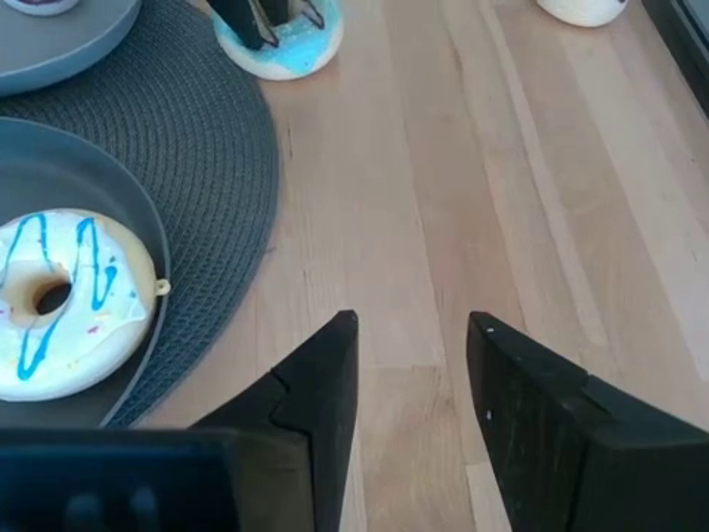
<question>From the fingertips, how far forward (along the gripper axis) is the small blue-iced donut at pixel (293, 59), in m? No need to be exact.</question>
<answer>Roughly 0.23 metres.</answer>
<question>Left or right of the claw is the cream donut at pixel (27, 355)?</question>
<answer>That's left.</answer>
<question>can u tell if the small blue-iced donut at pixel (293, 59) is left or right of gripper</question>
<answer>Left, that's it.</answer>
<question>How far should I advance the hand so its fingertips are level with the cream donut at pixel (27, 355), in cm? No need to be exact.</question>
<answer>6 centimetres forward.</answer>
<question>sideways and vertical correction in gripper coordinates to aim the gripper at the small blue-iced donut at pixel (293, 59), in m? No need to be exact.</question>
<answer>Move the gripper 0.06 metres left and 0.07 metres up.</answer>
